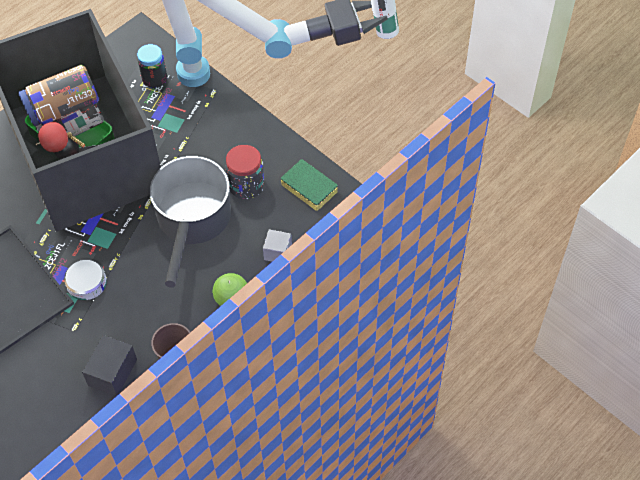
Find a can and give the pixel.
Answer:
(85, 279)

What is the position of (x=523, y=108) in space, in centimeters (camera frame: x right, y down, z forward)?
(68.5, -44.3, 379.1)

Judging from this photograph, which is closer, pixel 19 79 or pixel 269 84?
pixel 19 79

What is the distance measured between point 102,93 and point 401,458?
131.4 cm

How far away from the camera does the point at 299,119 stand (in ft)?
12.533

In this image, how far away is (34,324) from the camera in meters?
2.353

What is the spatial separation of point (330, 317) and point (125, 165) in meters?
0.641

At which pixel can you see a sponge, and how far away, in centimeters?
(309,184), 250.5 centimeters

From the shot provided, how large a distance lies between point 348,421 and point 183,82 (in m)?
0.888

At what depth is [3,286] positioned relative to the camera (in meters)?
2.403

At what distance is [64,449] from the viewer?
1595mm

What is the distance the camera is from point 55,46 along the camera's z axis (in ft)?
8.409

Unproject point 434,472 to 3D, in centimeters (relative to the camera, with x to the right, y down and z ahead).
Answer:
(32.0, 65.0, 314.9)

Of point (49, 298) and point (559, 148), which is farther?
point (559, 148)

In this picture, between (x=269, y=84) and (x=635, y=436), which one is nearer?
(x=635, y=436)

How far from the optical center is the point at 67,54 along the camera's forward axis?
8.528 ft

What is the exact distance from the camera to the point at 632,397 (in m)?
3.085

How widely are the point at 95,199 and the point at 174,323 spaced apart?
0.373m

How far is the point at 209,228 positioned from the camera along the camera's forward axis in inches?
95.47
